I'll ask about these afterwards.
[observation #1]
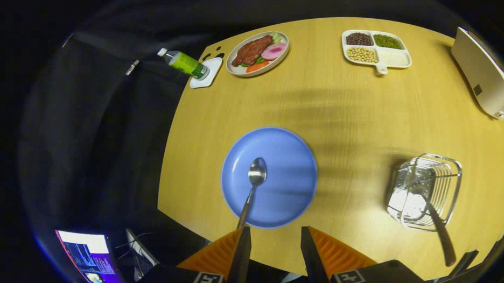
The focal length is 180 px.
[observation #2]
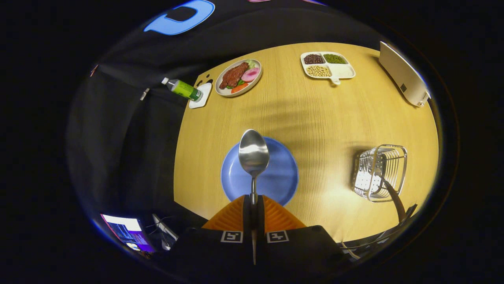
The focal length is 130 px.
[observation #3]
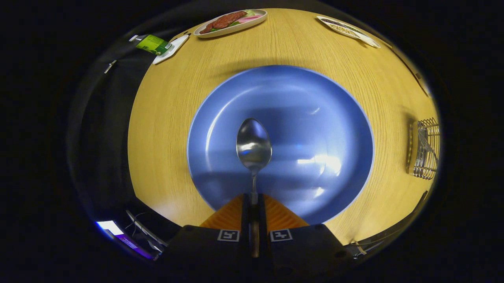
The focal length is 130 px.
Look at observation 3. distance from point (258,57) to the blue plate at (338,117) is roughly 6.0 inches
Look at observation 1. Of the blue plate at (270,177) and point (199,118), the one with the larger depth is point (199,118).
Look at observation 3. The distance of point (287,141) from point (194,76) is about 8.3 inches.
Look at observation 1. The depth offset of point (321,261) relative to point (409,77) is -5.9 inches.
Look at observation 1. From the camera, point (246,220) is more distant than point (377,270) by 10.1 inches.
